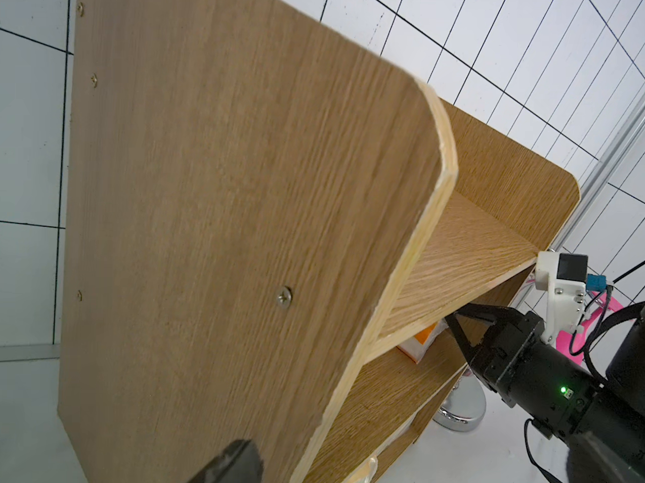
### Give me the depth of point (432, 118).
roughly 8.4 cm

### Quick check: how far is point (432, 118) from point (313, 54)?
roughly 4.8 cm

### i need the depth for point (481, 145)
roughly 35.9 cm

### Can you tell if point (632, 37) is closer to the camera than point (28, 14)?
no

